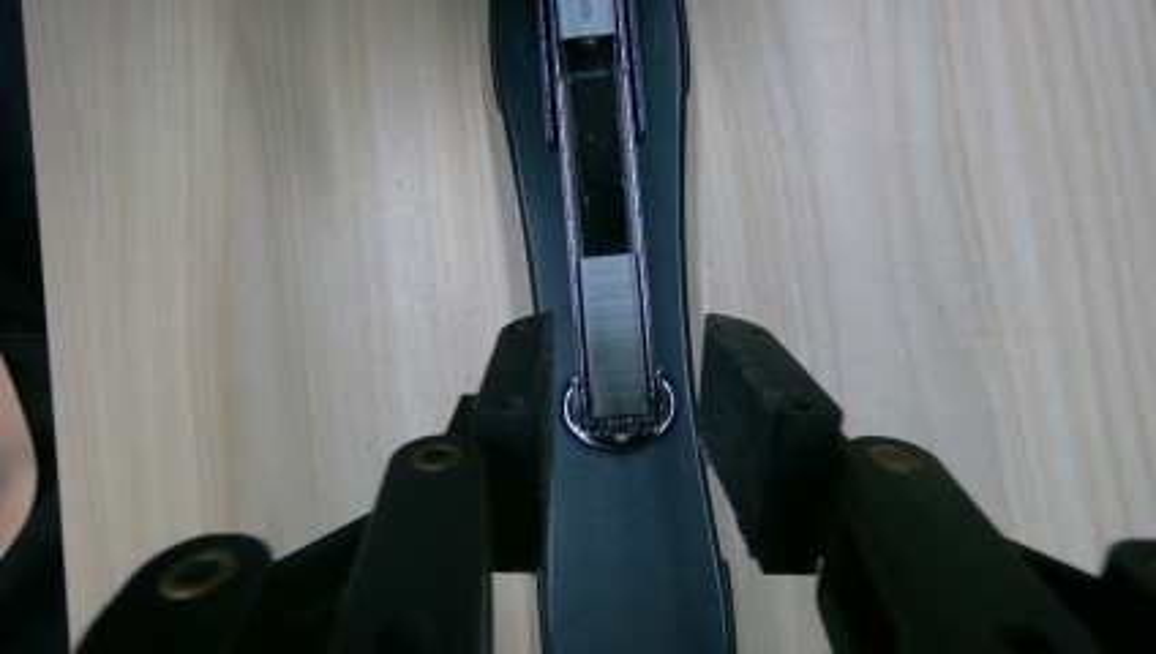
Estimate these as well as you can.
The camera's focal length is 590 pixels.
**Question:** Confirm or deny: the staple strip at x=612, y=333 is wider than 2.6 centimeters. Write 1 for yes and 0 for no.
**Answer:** 0

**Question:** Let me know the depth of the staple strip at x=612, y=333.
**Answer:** About 4.9 inches.

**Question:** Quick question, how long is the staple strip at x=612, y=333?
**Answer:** Roughly 1.3 inches at its longest.

